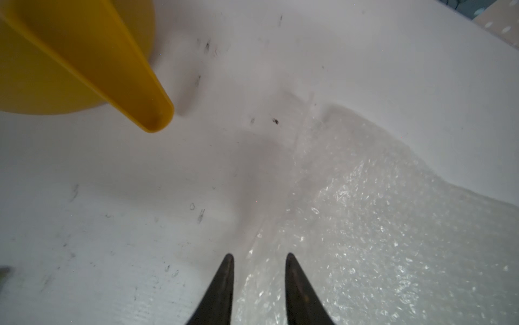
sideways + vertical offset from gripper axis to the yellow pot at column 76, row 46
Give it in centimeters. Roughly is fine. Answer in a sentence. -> To center the yellow pot at column 76, row 46 on the tool axis, the gripper moves 7cm to the left and 9cm up.
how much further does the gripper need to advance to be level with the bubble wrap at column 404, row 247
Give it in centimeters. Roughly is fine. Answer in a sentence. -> The axial distance from the jaws to the bubble wrap at column 404, row 247 is 7cm.
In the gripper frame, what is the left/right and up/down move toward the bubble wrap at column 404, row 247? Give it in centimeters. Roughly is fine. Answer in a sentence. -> To line the gripper up with the bubble wrap at column 404, row 247 in its own frame, it should move 15cm to the right and 7cm down.
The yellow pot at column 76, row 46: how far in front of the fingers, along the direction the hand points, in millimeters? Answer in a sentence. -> Ignoring sideways offset, the yellow pot at column 76, row 46 is ahead of the fingertips along the gripper's pointing direction by 21mm.
